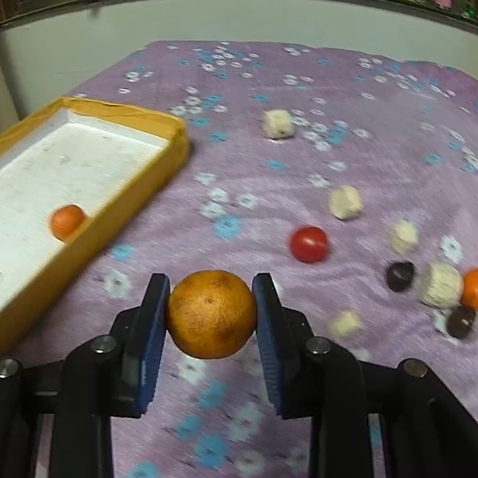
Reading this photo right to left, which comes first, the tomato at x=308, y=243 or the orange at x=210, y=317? the tomato
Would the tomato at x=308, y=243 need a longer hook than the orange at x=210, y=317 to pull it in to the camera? yes
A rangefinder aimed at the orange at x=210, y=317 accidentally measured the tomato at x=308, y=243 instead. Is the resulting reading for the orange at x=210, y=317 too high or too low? too high
